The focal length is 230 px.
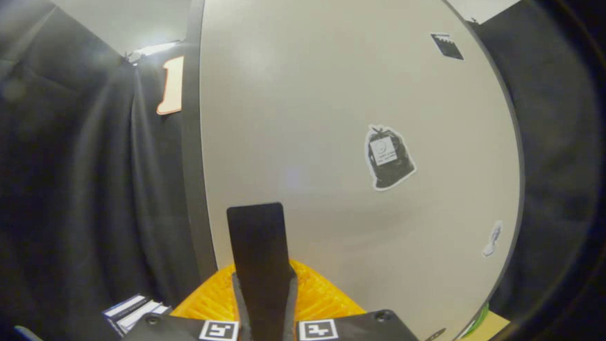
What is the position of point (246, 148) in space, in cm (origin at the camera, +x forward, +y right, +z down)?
(13.6, -3.4, -1.6)

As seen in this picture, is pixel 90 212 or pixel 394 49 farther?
pixel 90 212

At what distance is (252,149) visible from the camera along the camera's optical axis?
136mm

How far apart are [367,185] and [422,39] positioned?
6.59 inches

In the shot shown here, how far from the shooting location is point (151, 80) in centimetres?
68.3

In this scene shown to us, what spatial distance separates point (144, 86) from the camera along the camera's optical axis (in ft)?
2.24

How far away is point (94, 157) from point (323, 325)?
0.77m

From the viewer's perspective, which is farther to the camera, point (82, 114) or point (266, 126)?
point (82, 114)

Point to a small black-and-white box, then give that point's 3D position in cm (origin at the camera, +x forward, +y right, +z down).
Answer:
(133, 312), at (29.5, -35.4, 36.8)

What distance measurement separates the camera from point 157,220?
629mm

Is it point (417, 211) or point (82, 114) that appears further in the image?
point (82, 114)

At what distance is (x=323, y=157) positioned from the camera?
0.14 m

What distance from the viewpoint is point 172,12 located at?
1.11 metres

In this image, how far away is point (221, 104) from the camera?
135 mm

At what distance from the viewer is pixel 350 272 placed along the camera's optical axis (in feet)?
0.46

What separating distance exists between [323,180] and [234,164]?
5.6 cm

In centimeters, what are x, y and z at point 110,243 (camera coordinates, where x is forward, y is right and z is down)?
(47.9, -58.3, 26.8)

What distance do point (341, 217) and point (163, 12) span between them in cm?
203.0
